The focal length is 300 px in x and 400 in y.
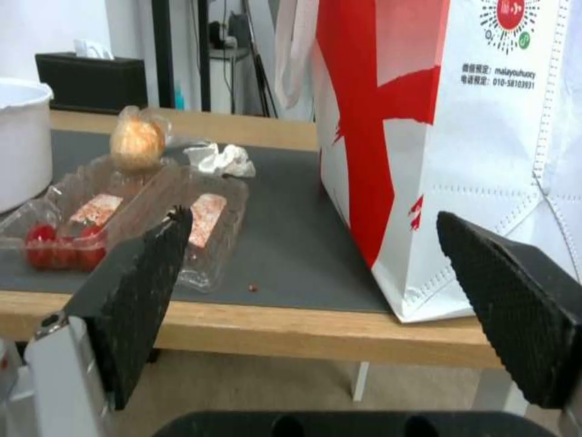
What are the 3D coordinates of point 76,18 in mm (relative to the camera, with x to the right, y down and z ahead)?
(-559, -384, 754)

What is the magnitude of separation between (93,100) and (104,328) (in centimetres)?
79.6

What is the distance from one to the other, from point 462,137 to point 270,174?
33.3 centimetres

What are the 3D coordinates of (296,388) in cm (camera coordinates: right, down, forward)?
(1.7, 51.6, 117.5)

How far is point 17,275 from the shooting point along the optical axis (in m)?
0.27

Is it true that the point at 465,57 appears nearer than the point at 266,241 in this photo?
Yes

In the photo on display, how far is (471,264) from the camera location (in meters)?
0.10

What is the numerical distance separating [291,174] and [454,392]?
1.23 metres

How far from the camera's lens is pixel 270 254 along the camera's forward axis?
324mm

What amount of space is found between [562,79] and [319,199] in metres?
0.28

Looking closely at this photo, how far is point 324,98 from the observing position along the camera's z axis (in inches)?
14.00

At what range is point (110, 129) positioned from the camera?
626 millimetres

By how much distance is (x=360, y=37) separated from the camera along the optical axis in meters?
0.26

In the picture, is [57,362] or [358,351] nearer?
[57,362]

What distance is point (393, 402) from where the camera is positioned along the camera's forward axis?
120.5cm

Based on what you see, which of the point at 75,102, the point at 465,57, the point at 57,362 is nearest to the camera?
the point at 57,362

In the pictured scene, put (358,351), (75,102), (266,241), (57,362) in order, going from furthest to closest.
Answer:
1. (75,102)
2. (266,241)
3. (358,351)
4. (57,362)

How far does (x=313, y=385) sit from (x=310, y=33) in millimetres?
1132

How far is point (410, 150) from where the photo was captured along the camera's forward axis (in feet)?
0.74

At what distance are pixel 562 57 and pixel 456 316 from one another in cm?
16.8

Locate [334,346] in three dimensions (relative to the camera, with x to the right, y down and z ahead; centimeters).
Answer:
(3.6, 8.2, 24.7)

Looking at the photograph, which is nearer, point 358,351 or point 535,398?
point 535,398

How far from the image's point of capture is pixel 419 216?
23.1cm
